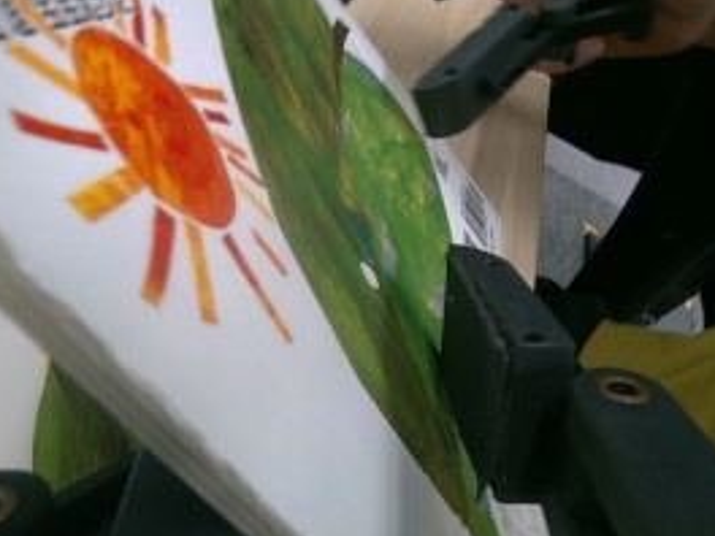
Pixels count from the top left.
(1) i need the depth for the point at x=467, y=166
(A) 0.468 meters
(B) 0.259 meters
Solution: (B) 0.259 meters
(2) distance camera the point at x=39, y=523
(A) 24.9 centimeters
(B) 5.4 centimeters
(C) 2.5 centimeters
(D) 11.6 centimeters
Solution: (B) 5.4 centimeters
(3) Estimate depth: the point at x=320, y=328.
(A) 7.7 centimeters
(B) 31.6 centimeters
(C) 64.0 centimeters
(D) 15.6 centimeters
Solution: (A) 7.7 centimeters
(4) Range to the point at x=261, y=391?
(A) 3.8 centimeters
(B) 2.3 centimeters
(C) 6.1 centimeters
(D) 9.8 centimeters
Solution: (C) 6.1 centimeters
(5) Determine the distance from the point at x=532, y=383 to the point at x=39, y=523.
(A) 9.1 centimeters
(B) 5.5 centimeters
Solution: (B) 5.5 centimeters
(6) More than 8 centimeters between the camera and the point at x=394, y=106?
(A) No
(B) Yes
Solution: (B) Yes
